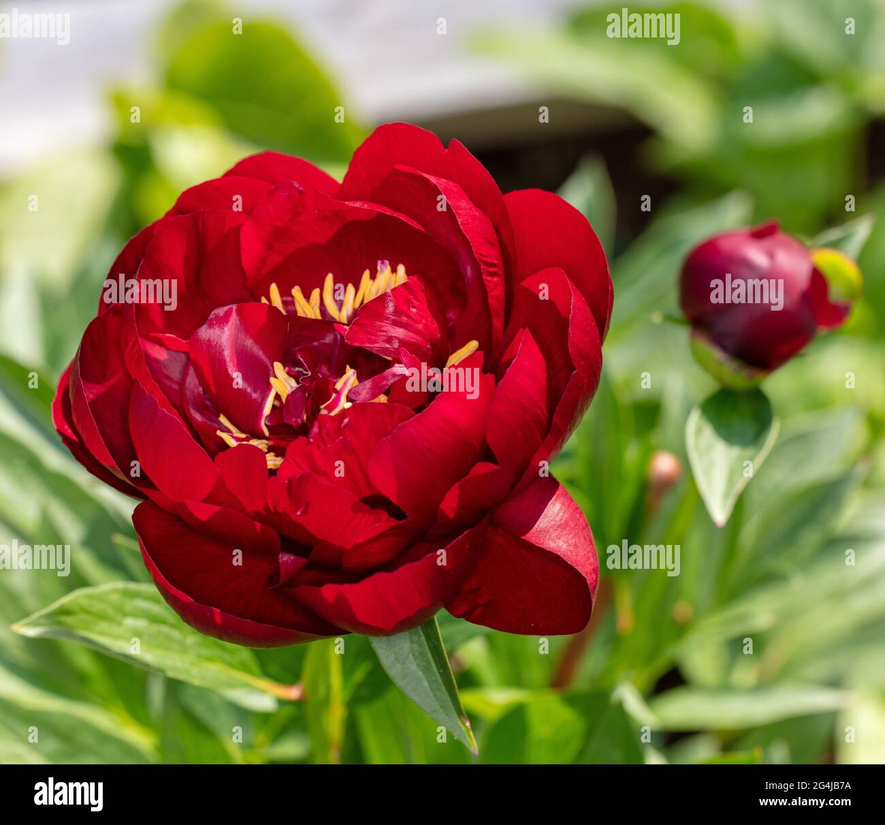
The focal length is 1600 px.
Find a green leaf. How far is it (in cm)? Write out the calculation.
Pixel: (153, 638)
Opposite edges: (50, 606), (297, 694)
Size in the image = sqrt((297 - 50)^2 + (694 - 606)^2) = 262 px
True size ≈ 6.1 cm
Distance = focal length * true size / size in the image = 1600 * 6.1 / 262 = 37.3 cm
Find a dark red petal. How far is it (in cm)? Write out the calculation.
Pixel: (222, 583)
Opposite edges: (132, 520), (310, 640)
Size in the image = sqrt((310 - 132)^2 + (640 - 520)^2) = 215 px
True size ≈ 4.4 cm
Distance = focal length * true size / size in the image = 1600 * 4.4 / 215 = 32.7 cm
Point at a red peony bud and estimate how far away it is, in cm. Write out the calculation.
Pixel: (761, 299)
Opposite edges: (692, 328), (853, 262)
Size in the image = sqrt((853 - 692)^2 + (328 - 262)^2) = 174 px
True size ≈ 4.3 cm
Distance = focal length * true size / size in the image = 1600 * 4.3 / 174 = 39.5 cm
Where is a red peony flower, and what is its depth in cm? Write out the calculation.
Pixel: (350, 394)
Opposite edges: (54, 411), (598, 376)
Size in the image = sqrt((598 - 54)^2 + (411 - 376)^2) = 545 px
True size ≈ 11.5 cm
Distance = focal length * true size / size in the image = 1600 * 11.5 / 545 = 33.8 cm
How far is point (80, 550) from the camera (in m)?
0.461
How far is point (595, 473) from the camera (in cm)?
47.6
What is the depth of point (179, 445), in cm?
32.2
